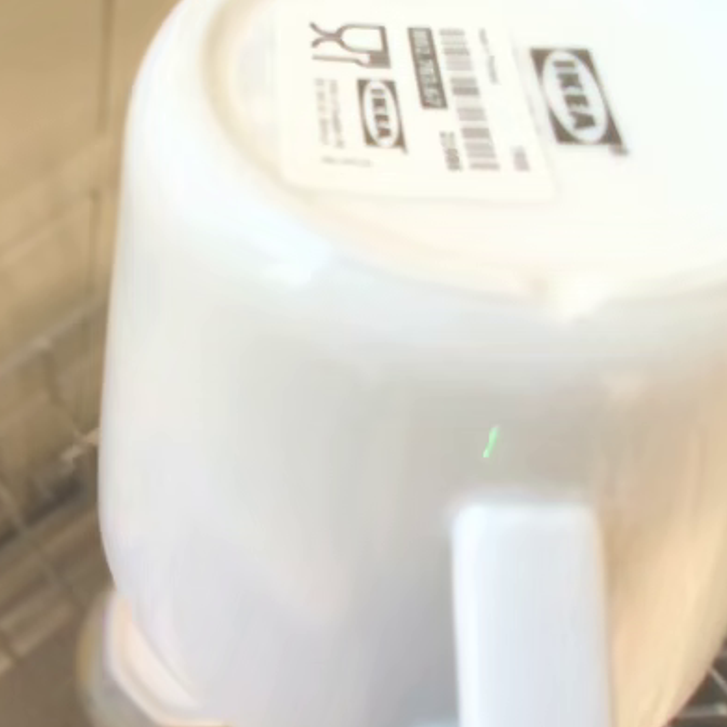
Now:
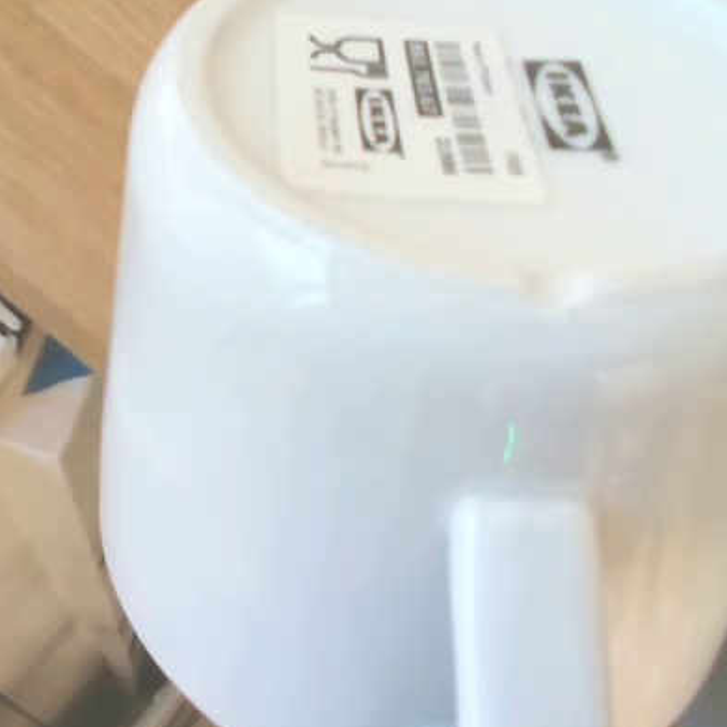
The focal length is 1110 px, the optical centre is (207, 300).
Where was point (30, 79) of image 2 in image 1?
out of view
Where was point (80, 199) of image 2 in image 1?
out of view
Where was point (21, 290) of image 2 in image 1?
out of view
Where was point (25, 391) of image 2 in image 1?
out of view
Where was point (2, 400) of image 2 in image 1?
out of view
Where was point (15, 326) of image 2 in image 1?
out of view
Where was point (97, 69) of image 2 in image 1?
out of view
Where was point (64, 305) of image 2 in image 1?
out of view
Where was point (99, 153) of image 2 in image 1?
out of view
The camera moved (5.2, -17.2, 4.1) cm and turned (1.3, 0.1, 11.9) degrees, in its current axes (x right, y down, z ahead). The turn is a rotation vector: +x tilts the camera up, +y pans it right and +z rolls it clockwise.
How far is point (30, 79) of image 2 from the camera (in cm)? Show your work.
In image 1: out of view, so can't triangulate
Depth ≈ 25.3 cm
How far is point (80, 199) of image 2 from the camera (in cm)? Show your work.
In image 1: out of view, so can't triangulate
Depth ≈ 24.1 cm
